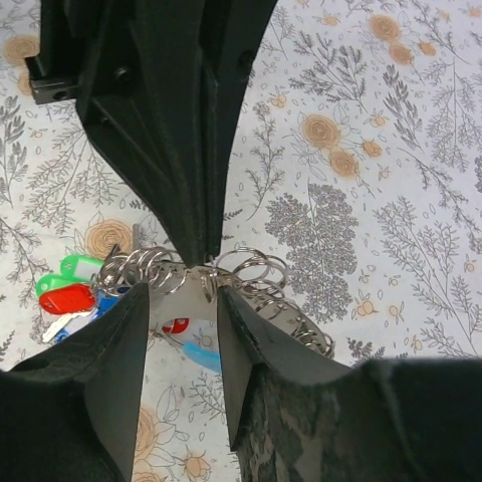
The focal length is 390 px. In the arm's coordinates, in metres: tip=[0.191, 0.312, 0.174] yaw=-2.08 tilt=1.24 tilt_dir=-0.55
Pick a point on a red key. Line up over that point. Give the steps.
Red key: at (74, 298)
Spot straight below the gripper: (173, 312)
Gap right in the picture ≈ -0.062 m
Gap up in the picture ≈ 0.029 m
Picture right, in the arm's axes = (cos(yaw), sin(yaw)) = (cos(-2.08), sin(-2.08)) = (-0.487, -0.873)
Picture up, in the arm's axes = (-sin(yaw), cos(yaw)) = (0.873, -0.487)
Move = gap right × picture right + gap up × picture up = -0.062 × (-0.487, -0.873) + 0.029 × (0.873, -0.487) = (0.056, 0.040) m
New position = tip + move = (0.191, 0.312) + (0.056, 0.040) = (0.247, 0.352) m
Distance to move = √(0.056² + 0.040²) = 0.069 m
Already lined up (within 0.02 m)? 0.069 ≥ 0.02, so no
